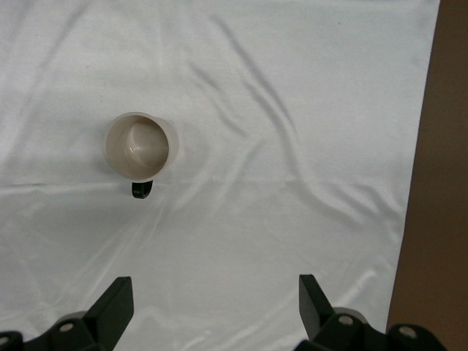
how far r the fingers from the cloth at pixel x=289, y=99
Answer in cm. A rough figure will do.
approx. 36 cm
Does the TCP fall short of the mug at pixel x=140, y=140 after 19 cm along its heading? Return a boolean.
true
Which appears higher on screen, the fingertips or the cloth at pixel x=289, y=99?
the cloth at pixel x=289, y=99
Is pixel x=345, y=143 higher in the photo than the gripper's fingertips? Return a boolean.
true
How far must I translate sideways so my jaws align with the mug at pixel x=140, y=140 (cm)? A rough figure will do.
14 cm to the left
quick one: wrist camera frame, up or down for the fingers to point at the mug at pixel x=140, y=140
up
